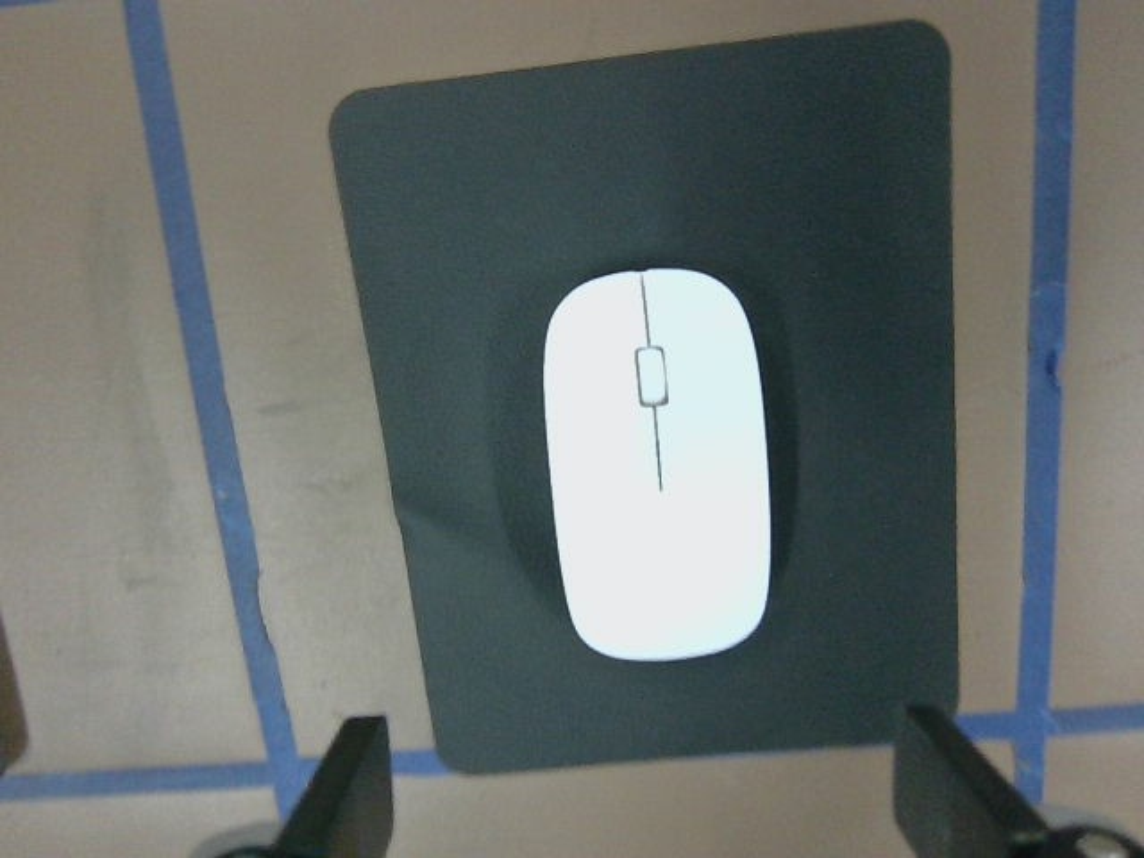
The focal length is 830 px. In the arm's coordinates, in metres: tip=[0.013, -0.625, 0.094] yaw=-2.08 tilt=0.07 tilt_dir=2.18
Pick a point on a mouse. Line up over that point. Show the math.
Mouse: at (653, 379)
Going straight down, the gripper lands at: (628, 596)
Error right in the image ~ 0.007 m
Error up in the image ~ 0.063 m
Image right, in the arm's axes = (cos(yaw), sin(yaw)) = (cos(-2.08), sin(-2.08)) = (-0.487, -0.873)
Image up, in the arm's axes = (-sin(yaw), cos(yaw)) = (0.873, -0.487)
Move = error right * image right + error up * image up = 0.007 * (-0.487, -0.873) + 0.063 * (0.873, -0.487) = (0.052, -0.037) m
New position = tip + move = (0.013, -0.625) + (0.052, -0.037) = (0.065, -0.662) m
Distance to move = sqrt(0.052**2 + (-0.037)**2) = 0.064 m
Lined up before moving (within 0.02 m)? 0.064 >= 0.02, so no
